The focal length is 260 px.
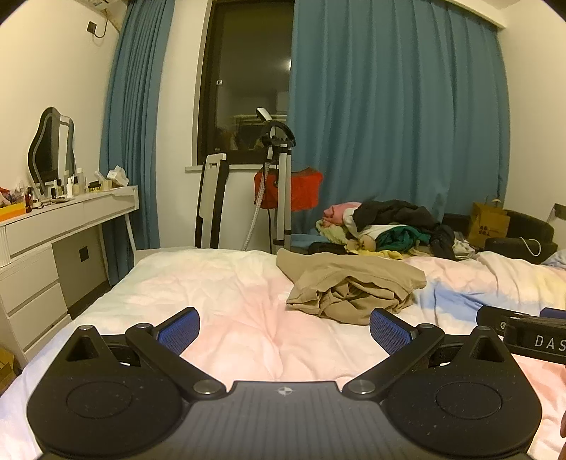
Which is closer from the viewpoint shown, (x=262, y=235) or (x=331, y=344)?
(x=331, y=344)

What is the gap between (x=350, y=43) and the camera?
1297 millimetres

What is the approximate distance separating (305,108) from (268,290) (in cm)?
133.2

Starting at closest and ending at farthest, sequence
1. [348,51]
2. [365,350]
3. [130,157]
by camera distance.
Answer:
[365,350] → [348,51] → [130,157]

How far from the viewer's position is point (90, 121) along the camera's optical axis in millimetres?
1312

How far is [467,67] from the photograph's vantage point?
1260 millimetres

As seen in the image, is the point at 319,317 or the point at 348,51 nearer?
the point at 319,317

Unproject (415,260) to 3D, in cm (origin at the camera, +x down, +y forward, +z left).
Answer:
(4.0, 69.2, -37.0)

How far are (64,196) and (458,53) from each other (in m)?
2.776

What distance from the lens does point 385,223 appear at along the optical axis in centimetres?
125.2

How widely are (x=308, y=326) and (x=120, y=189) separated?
147.5 cm

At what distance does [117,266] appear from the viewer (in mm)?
1695

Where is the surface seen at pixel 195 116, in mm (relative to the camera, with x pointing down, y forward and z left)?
(-899, 1594, 633)

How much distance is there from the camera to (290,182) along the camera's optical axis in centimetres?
126.4

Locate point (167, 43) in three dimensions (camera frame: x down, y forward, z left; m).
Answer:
(-1.526, 1.388, 0.895)

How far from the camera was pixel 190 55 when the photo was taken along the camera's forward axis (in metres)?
1.433

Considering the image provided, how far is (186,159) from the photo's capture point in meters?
1.661

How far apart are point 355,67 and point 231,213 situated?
4.235 feet

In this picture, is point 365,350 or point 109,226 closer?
point 365,350

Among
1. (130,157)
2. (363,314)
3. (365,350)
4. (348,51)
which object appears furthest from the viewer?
(130,157)

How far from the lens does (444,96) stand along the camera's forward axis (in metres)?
1.356

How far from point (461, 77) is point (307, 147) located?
132.1cm

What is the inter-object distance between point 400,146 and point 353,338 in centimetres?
151.0
